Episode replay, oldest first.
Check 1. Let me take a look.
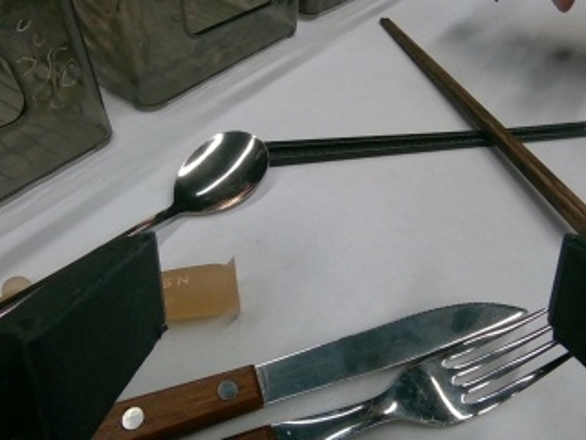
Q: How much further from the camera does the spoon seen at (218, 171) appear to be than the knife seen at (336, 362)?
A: 50 millimetres
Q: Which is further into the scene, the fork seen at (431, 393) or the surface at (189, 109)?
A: The surface at (189, 109)
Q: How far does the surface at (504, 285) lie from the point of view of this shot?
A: 165 millimetres
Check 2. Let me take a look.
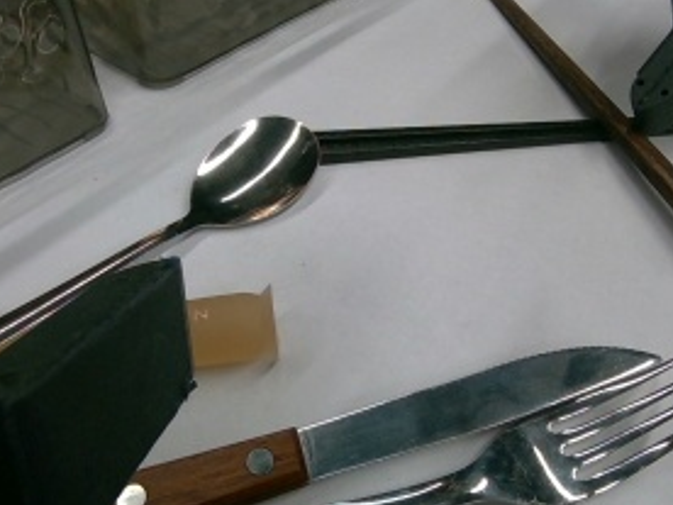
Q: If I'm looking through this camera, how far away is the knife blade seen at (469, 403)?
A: 138 millimetres
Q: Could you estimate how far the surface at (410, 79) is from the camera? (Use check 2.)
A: 246 millimetres
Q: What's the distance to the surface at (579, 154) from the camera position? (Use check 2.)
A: 218 millimetres
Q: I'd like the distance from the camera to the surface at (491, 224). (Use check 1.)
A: 189 millimetres
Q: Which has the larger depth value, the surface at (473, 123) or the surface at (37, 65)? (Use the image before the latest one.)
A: The surface at (473, 123)
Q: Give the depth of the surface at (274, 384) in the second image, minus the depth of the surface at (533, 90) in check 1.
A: -137 millimetres
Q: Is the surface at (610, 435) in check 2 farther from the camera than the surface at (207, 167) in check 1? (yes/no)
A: No
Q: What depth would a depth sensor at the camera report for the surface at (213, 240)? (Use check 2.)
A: 177 millimetres
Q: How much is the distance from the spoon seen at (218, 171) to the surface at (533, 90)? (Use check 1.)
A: 245 millimetres
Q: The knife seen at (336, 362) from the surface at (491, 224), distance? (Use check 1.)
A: 110 millimetres
